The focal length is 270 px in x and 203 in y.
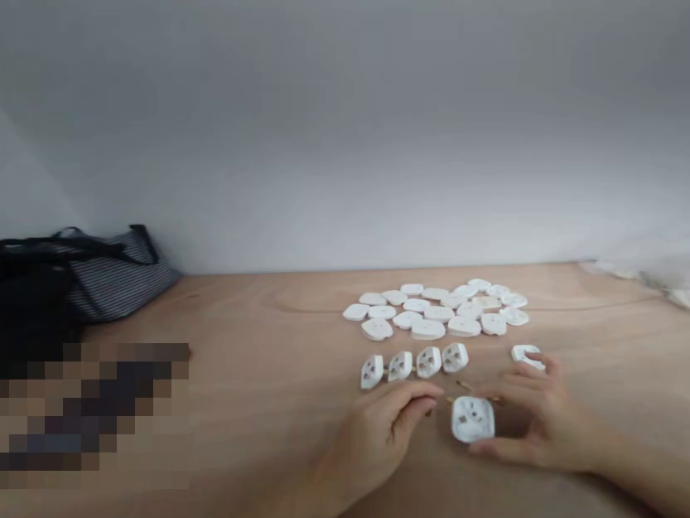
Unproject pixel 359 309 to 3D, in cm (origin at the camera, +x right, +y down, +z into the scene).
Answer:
(2.7, 11.8, 50.0)

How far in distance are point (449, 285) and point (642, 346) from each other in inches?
13.01

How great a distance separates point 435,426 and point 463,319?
0.629 ft

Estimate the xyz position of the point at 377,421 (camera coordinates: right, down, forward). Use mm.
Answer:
(26, 169, 220)

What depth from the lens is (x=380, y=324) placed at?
17.04 inches

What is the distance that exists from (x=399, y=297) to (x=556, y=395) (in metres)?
0.338

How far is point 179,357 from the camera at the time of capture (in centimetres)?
48.8

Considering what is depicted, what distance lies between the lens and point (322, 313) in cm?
51.3

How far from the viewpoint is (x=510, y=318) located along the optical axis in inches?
15.10

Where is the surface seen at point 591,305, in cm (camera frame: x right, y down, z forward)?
(42.4, 11.1, 37.2)

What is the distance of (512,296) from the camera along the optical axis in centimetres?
44.3

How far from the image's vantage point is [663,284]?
0.382 meters

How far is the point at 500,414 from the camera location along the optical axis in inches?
9.86

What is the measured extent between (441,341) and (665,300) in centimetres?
43.5

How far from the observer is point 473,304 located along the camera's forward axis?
43.7 centimetres

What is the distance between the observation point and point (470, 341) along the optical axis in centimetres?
36.2
